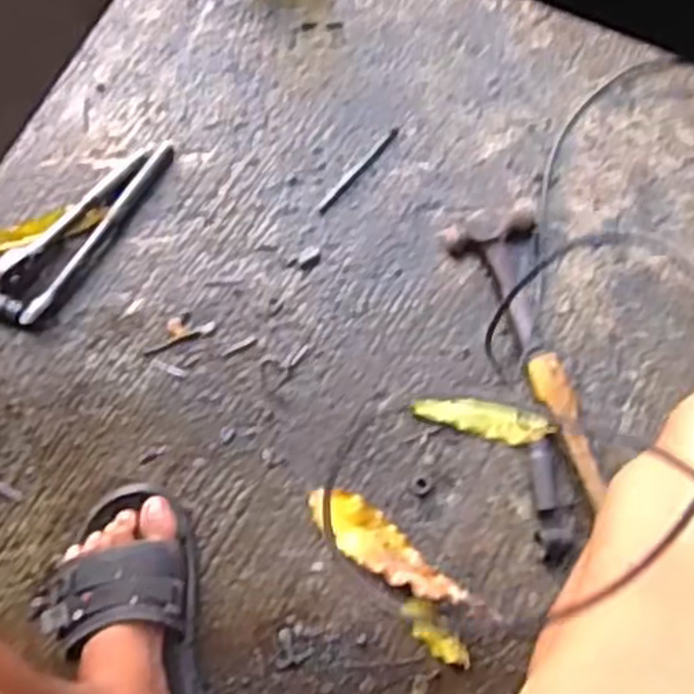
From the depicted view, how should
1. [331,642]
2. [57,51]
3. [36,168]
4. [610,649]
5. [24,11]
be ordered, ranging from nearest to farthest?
1. [24,11]
2. [57,51]
3. [610,649]
4. [331,642]
5. [36,168]

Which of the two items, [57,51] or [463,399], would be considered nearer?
[57,51]

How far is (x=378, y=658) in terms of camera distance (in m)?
0.791

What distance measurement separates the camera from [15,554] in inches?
32.22

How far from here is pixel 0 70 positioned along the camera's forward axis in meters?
0.231

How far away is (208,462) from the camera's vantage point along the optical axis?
84.2 centimetres

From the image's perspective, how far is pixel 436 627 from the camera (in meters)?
0.792

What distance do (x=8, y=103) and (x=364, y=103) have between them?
0.707 metres

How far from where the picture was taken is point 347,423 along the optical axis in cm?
84.4

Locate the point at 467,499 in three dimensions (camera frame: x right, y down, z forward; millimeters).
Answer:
(113, 142, 827)

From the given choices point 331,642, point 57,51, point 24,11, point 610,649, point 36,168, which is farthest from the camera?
point 36,168

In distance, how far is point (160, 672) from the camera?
28.79 inches

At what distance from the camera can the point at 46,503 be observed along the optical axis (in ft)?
2.719

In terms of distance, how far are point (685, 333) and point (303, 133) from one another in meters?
0.428

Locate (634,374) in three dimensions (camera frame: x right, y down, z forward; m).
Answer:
(0.276, 0.026, 0.854)

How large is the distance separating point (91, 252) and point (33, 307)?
0.254 ft

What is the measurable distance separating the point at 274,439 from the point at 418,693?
26.4 cm

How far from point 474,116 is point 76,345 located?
18.23 inches

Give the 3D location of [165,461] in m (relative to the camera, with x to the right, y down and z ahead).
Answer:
(-0.172, 0.108, 0.840)

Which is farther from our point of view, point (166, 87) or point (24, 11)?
point (166, 87)

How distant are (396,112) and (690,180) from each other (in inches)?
11.99

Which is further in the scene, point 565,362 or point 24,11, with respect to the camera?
point 565,362

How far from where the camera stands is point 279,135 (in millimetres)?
915
